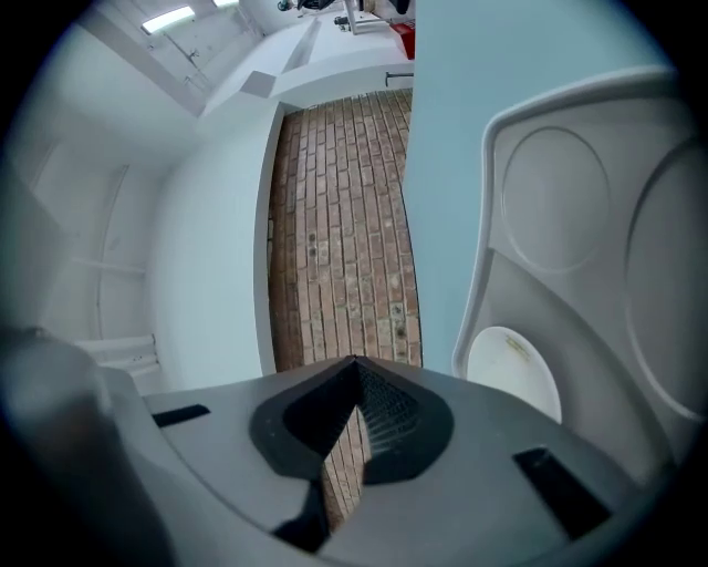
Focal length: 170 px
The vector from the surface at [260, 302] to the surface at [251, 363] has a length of 29.1 cm.
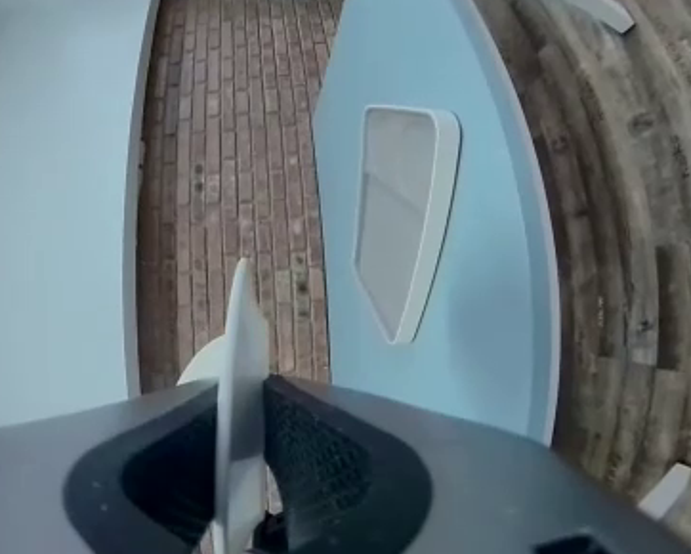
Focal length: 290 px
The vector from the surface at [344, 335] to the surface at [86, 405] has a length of 91.9 cm.
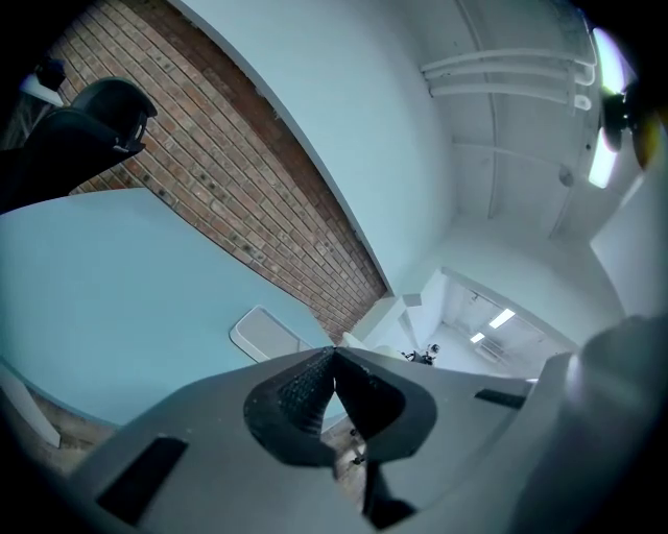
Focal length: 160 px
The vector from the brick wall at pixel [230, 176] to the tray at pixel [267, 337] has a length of 75.4 cm.
